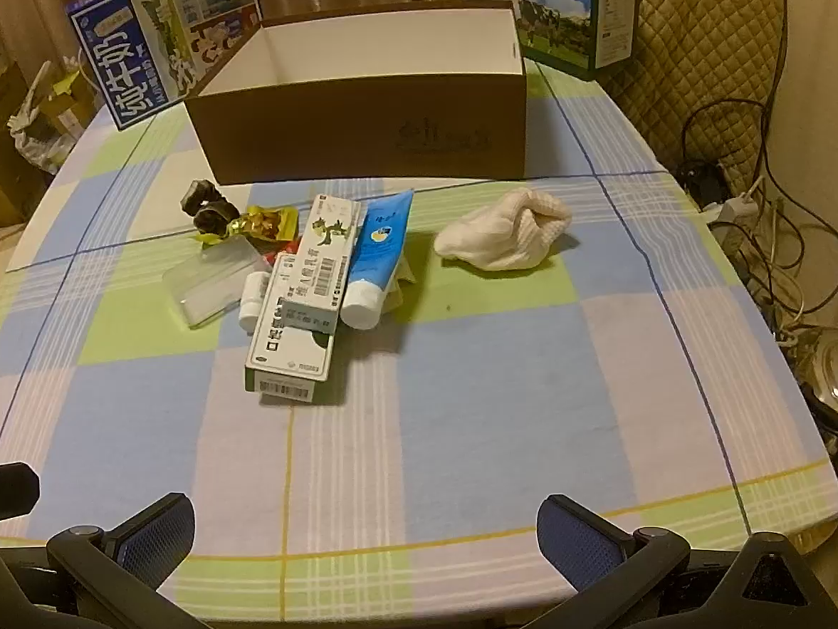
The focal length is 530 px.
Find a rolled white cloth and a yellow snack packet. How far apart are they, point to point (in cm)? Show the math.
Rolled white cloth: at (503, 232), depth ≈ 39.2 cm
Yellow snack packet: at (271, 221), depth ≈ 49.3 cm
Gap across the image ≈ 20.0 cm
Depth gap = 49.3 − 39.2 = 10.1 cm
Total distance = √(gap across the image² + depth gap²) = √(20.0² + 10.1²) = 22.4 cm
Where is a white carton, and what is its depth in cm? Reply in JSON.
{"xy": [325, 264], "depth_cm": 37.7}
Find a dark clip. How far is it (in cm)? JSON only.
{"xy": [207, 207], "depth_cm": 48.2}
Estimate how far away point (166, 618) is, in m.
0.06
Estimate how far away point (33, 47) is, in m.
1.37
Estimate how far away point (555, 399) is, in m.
0.35
